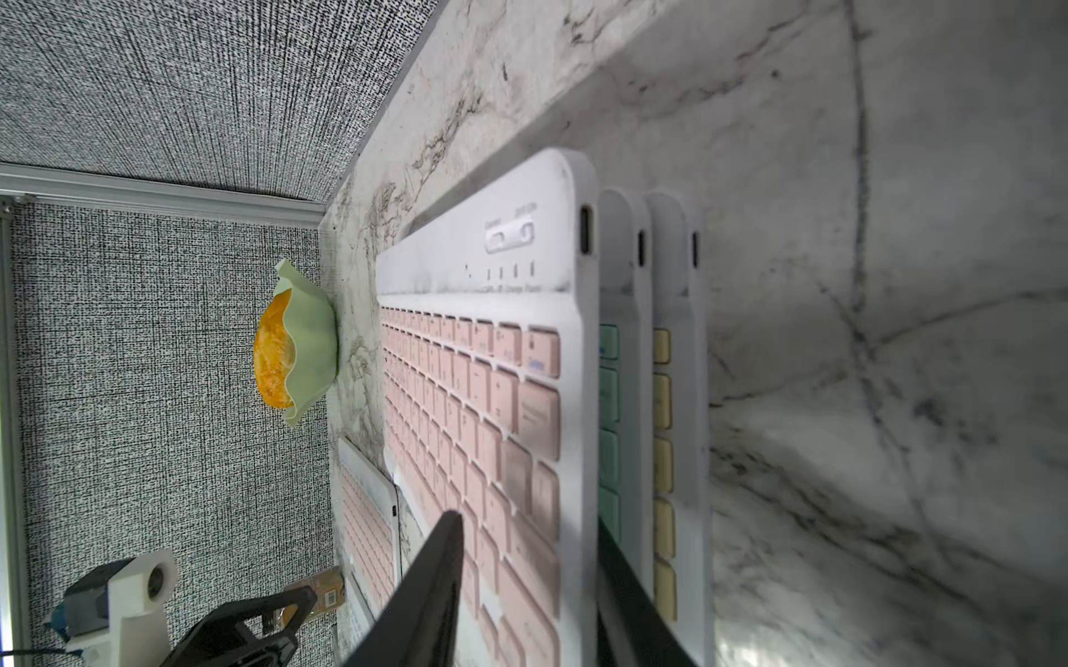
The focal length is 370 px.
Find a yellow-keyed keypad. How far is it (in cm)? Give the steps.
Location: (662, 446)
Opposite edges: (663, 439), (663, 492)
Size in the image = 492 - 439 = 53 px
Physical size ≈ 1.4 cm
Depth = focal length × physical size / size in the image = 370 × 1.4 / 53 = 9.8 cm
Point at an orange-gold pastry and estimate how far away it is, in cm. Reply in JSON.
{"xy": [272, 351], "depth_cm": 48.3}
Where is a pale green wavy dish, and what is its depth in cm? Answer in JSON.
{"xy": [309, 323], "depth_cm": 50.1}
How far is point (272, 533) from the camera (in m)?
0.687
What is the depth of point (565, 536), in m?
0.072
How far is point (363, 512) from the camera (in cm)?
43.2
